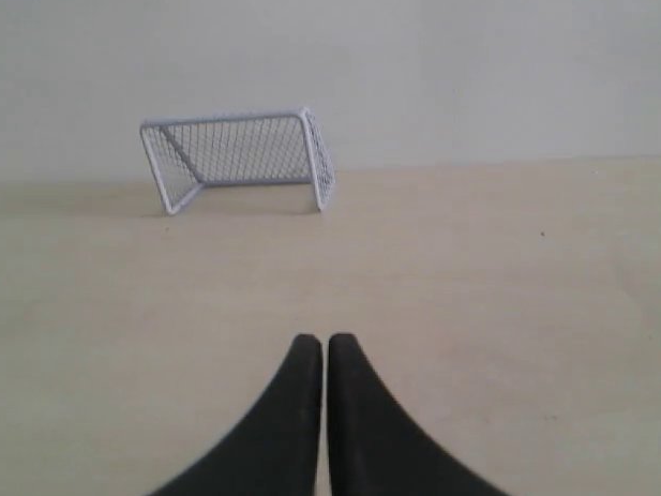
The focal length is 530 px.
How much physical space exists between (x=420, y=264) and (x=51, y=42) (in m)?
0.574

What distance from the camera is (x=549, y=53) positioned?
0.586m

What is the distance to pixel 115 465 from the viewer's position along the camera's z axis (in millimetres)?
348

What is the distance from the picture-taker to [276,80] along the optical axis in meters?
0.665

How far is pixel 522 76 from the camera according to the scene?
1.985ft

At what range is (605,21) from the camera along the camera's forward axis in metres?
0.558

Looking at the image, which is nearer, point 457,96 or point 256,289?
point 256,289

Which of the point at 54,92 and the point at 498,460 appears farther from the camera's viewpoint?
the point at 54,92

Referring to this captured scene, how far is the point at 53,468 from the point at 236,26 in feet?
1.659

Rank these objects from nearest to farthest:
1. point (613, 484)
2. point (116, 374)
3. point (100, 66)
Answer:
point (613, 484), point (116, 374), point (100, 66)

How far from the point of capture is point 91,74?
0.712 m

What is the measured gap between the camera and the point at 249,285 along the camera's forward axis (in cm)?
50.6

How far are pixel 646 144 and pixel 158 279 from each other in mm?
574

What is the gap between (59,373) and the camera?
0.436 meters

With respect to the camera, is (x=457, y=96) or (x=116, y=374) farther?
(x=457, y=96)

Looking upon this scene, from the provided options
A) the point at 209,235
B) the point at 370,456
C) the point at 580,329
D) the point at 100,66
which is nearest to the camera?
the point at 370,456

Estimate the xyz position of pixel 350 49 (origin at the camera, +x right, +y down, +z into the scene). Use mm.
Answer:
(24, -237, 626)

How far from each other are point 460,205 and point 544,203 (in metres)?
0.087

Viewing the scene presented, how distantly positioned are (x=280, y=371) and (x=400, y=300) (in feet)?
1.188

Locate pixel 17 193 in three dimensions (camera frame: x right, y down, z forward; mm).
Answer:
(-486, -85, 826)

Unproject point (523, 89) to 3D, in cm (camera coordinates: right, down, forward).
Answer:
(22.5, -18.5, 61.3)

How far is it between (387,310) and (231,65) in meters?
0.399

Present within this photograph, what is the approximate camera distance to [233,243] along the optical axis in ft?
1.918
